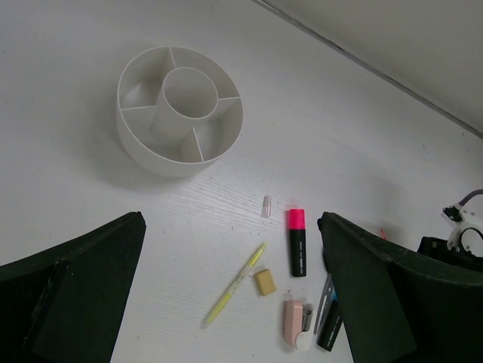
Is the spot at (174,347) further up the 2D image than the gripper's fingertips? No.
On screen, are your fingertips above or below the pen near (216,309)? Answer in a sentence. In the picture, the fingertips are above the pen near (216,309).
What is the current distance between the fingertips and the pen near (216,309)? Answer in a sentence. The gap is 29.2 cm.
